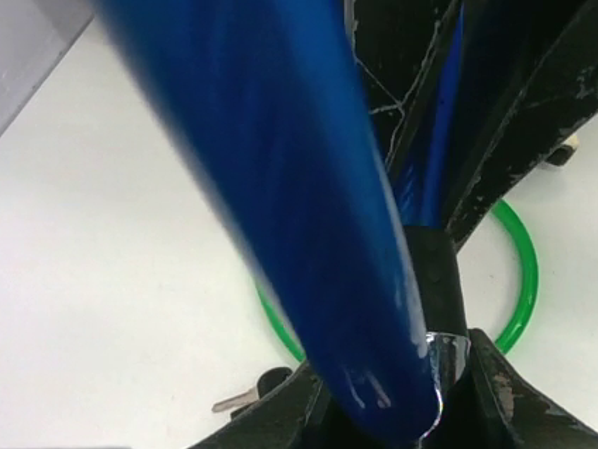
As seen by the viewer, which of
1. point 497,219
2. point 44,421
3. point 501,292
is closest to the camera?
point 501,292

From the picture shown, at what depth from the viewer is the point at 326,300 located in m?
0.06

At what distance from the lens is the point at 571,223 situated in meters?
0.42

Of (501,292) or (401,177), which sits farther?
(501,292)

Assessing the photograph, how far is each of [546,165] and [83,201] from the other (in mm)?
410

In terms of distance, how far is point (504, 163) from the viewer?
107 mm

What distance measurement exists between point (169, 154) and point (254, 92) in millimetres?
565

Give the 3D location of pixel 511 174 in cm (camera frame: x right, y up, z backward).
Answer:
(3.9, 0.9, -10.9)

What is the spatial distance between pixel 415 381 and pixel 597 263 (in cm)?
37.4

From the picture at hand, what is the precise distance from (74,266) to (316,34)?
0.55 metres

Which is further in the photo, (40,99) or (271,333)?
(40,99)

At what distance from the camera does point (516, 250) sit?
0.42 meters

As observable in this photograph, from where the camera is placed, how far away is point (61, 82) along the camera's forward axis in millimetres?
709

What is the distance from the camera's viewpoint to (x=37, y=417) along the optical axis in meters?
0.49

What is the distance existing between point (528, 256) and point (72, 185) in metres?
0.42

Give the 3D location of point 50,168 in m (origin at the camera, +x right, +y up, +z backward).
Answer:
(-0.232, 0.051, -0.640)

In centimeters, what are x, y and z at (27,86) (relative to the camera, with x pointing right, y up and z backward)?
(-28.3, 14.5, -72.7)

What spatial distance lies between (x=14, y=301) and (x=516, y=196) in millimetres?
426

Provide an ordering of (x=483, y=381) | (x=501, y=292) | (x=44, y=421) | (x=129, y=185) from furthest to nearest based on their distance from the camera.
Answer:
(x=129, y=185)
(x=44, y=421)
(x=501, y=292)
(x=483, y=381)

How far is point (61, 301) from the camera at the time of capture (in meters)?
0.55

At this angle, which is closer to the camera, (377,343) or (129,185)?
(377,343)

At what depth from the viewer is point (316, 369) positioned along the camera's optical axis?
0.07 meters

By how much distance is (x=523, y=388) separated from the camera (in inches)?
3.85
